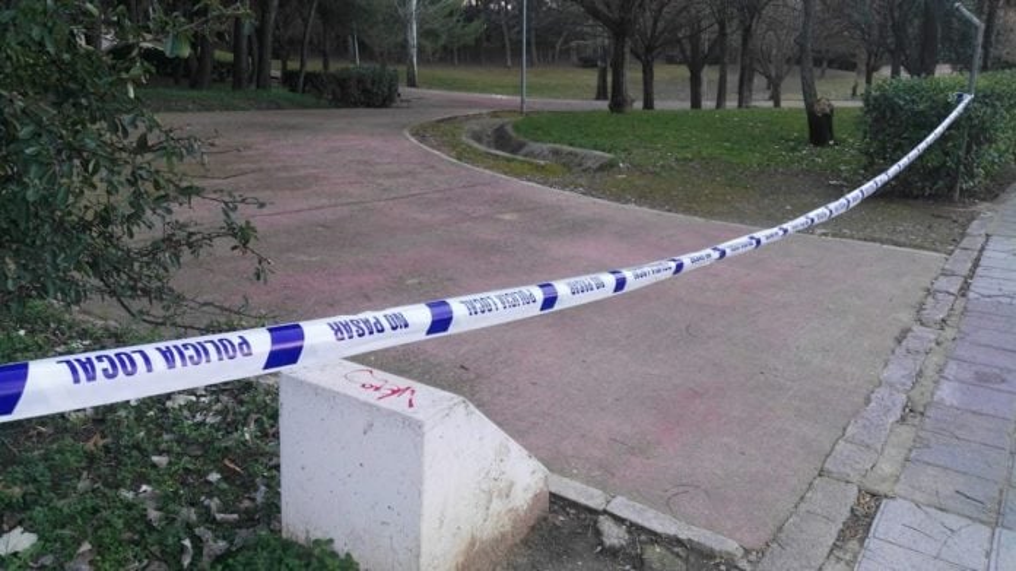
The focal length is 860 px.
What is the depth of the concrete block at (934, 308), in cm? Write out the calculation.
Edge pixels: (944, 293), (926, 326)
Physical size ≈ 26.6 cm
Size in the image = √((944 − 926)² + (326 − 293)²) = 38 px
Distance = focal length × physical size / size in the image = 860 × 26.6 / 38 = 602.0 cm
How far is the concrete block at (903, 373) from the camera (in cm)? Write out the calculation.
Edge pixels: (911, 353), (895, 389)
Physical size ≈ 22.3 cm
Size in the image = √((911 − 895)² + (389 − 353)²) = 39 px
Distance = focal length × physical size / size in the image = 860 × 22.3 / 39 = 491.7 cm
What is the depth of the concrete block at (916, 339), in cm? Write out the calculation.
Edge pixels: (925, 327), (910, 353)
Physical size ≈ 19.0 cm
Size in the image = √((925 − 910)² + (353 − 327)²) = 30 px
Distance = focal length × physical size / size in the image = 860 × 19.0 / 30 = 544.7 cm
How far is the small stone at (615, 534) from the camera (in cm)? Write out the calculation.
Edge pixels: (608, 515), (609, 549)
Physical size ≈ 12.2 cm
Size in the image = √((609 − 608)² + (549 − 515)²) = 34 px
Distance = focal length × physical size / size in the image = 860 × 12.2 / 34 = 308.6 cm
